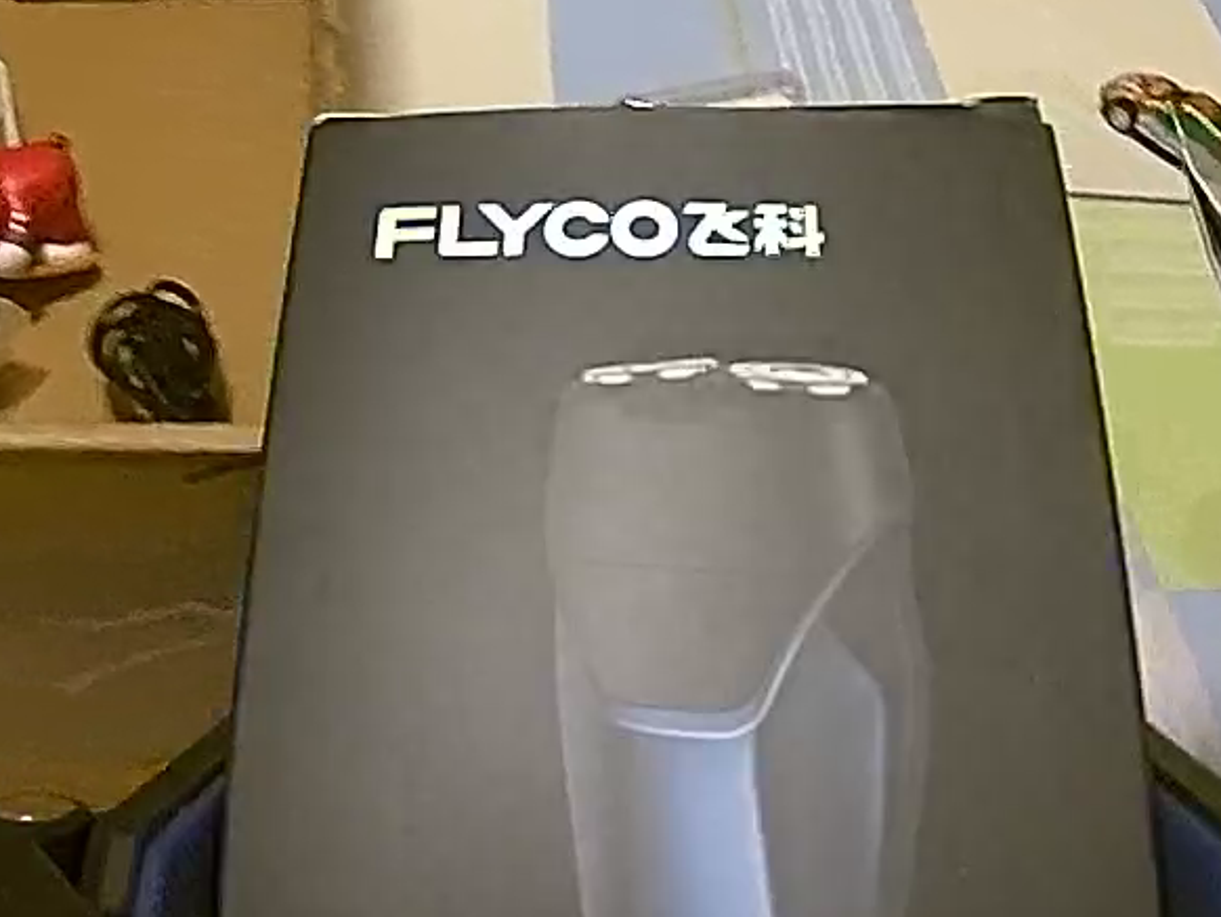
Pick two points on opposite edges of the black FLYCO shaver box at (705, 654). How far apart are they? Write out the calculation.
True size ≈ 7.2 cm
Edges: (242, 654), (1133, 654)
Size in the image = 1133 - 242 = 891 px
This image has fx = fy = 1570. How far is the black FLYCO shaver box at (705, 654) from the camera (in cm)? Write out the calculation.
Depth = focal length * true size / size in the image = 1570 * 7.2 / 891 = 12.7 cm
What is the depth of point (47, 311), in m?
0.40
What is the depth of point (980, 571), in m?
0.13
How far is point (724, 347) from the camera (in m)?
0.14
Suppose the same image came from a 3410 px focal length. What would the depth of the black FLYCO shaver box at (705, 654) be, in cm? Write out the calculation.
Depth = focal length * true size / size in the image = 3410 * 7.2 / 891 = 27.6 cm
